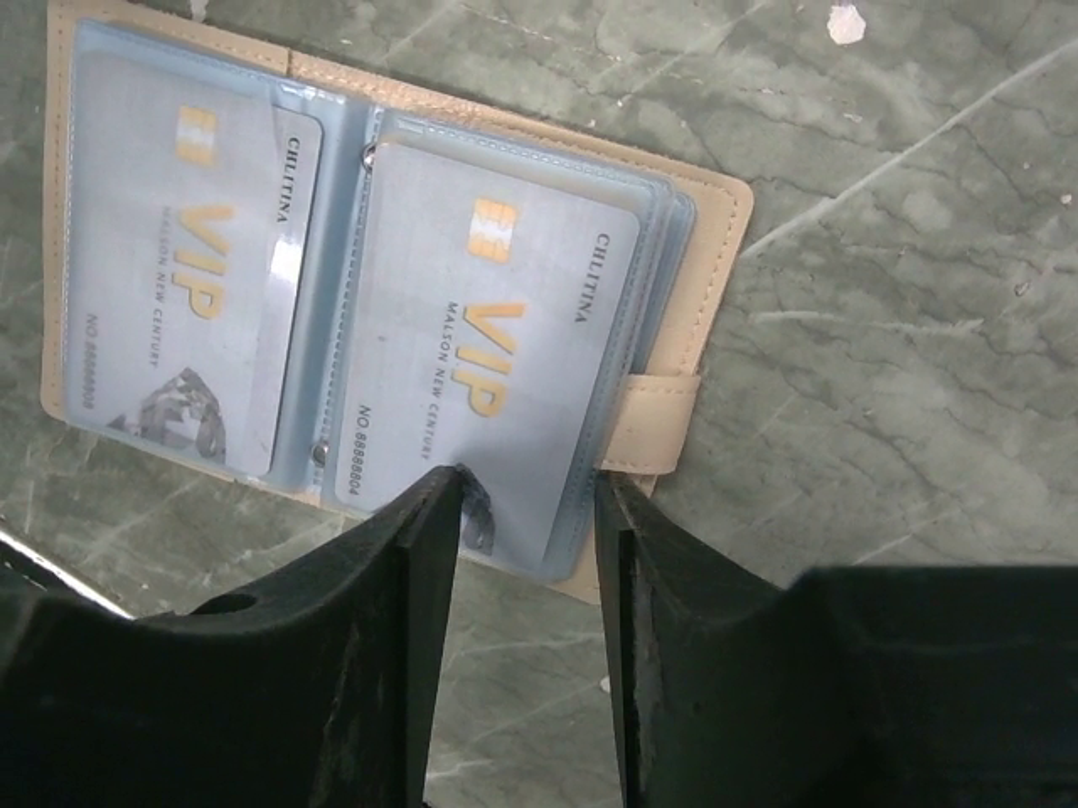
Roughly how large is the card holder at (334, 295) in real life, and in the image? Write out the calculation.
Real size: about 13.4 cm
Edges: (66, 225), (625, 385)
Size in pixels = sqrt((625 - 66)^2 + (385 - 225)^2) = 581 px
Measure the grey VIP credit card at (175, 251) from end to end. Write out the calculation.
Real size: about 8.6 cm
Edges: (146, 440), (202, 84)
Size in pixels = sqrt((202 - 146)^2 + (440 - 84)^2) = 360 px
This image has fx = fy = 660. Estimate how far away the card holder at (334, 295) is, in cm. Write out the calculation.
Depth = focal length * real size / size in pixels = 660 * 13.4 / 581 = 15.2 cm
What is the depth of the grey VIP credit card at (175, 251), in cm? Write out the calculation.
Depth = focal length * real size / size in pixels = 660 * 8.6 / 360 = 15.8 cm
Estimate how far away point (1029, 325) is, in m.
0.136
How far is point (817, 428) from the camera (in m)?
0.149
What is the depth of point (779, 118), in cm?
13.3
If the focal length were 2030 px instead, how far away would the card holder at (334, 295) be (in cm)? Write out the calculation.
Depth = focal length * real size / size in pixels = 2030 * 13.4 / 581 = 46.8 cm
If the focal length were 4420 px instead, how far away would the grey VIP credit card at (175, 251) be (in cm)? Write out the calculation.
Depth = focal length * real size / size in pixels = 4420 * 8.6 / 360 = 105.6 cm
